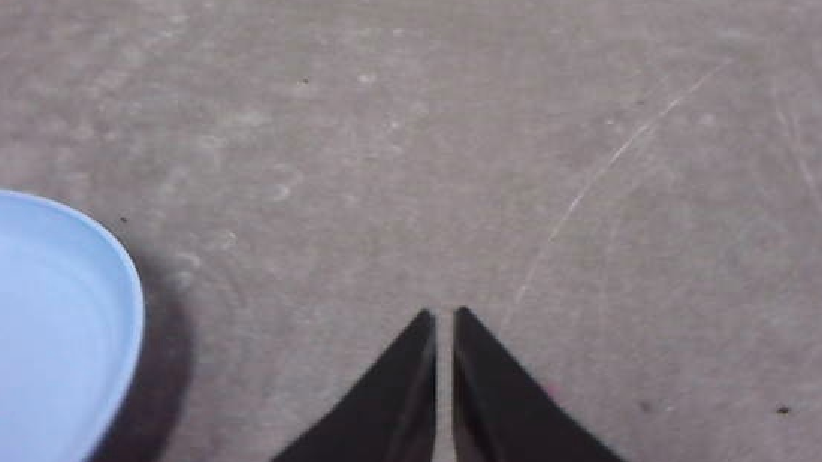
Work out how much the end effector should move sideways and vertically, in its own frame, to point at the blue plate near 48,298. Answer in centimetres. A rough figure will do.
Left: 16 centimetres, down: 7 centimetres
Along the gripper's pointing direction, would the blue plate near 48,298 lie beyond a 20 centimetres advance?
No
